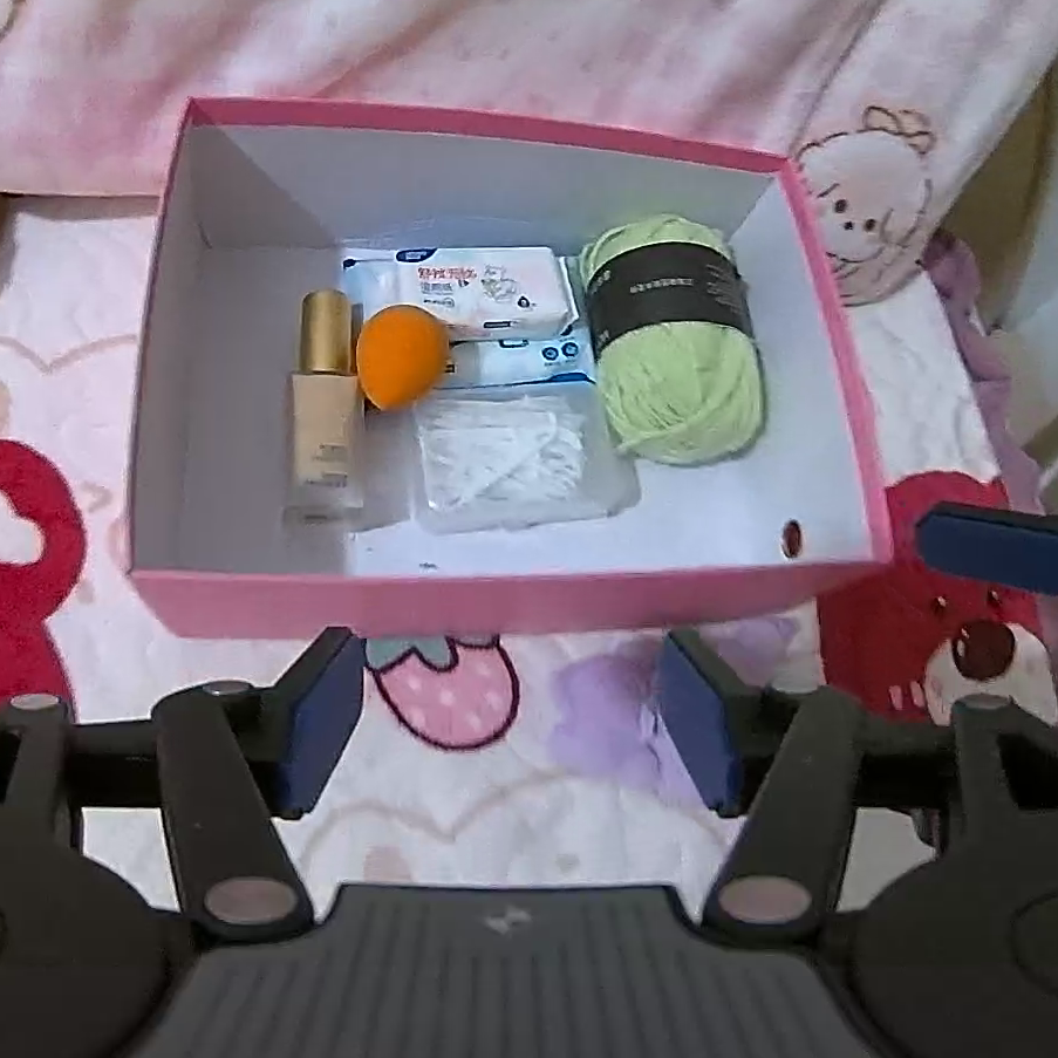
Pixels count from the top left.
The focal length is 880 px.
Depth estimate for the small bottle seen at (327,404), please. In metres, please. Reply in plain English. The camera sees the small bottle seen at (327,404) at a depth of 0.363 m.
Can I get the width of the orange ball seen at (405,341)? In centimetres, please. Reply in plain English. Edge to edge, the orange ball seen at (405,341) spans 3.9 cm.
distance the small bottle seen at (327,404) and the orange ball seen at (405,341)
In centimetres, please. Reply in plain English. The segment joining the small bottle seen at (327,404) and the orange ball seen at (405,341) has a length of 4.3 cm.
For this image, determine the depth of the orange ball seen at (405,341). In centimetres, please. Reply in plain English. The depth of the orange ball seen at (405,341) is 35.9 cm.
